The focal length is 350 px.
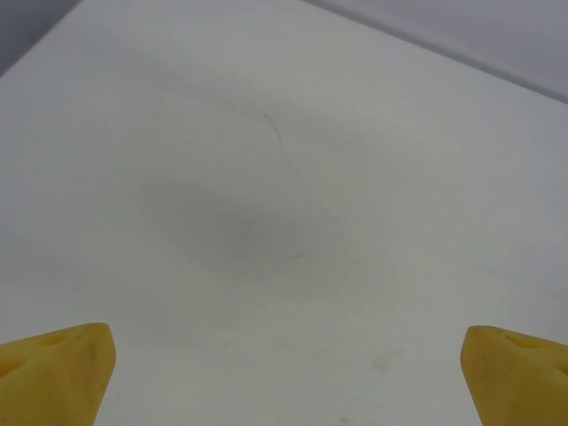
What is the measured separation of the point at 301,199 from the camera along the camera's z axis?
30.3cm

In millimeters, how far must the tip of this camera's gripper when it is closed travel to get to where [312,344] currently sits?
170

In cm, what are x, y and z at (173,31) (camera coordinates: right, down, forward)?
(-11.4, -19.2, 36.5)

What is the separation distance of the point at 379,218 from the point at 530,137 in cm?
23.7

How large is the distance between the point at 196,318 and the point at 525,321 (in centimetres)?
27.1

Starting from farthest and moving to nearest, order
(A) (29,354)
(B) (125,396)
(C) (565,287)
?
(C) (565,287), (B) (125,396), (A) (29,354)

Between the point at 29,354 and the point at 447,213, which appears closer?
the point at 29,354

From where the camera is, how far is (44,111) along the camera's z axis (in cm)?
29.4

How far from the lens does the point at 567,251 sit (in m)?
0.333

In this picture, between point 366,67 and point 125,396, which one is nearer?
point 125,396

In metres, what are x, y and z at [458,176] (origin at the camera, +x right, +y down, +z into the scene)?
(0.179, -0.037, 0.350)

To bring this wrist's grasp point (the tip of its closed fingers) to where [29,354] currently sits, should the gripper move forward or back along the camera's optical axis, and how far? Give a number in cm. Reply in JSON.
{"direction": "back", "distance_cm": 2.0}

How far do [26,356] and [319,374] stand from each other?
0.675 ft

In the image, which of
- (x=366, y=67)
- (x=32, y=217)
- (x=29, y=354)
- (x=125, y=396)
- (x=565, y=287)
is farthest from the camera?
(x=366, y=67)

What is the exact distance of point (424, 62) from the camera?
1.382 ft

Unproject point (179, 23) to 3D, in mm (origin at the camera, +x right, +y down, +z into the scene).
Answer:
(-110, -204, 373)

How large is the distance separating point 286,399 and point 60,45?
36.9 cm

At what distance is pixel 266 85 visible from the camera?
356 millimetres

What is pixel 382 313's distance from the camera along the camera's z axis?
0.889ft

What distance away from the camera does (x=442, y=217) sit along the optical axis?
1.059ft

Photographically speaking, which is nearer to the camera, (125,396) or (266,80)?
(125,396)

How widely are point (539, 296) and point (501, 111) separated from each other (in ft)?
0.730

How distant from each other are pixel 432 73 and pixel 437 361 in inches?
12.85

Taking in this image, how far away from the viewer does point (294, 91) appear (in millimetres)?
359

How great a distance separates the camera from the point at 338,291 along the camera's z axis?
27.2 centimetres

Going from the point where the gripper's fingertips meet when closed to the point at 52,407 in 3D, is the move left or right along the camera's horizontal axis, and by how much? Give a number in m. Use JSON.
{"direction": "left", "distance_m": 0.050}

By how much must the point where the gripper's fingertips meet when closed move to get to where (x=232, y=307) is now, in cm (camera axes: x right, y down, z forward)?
(-3.7, 3.4, 15.9)
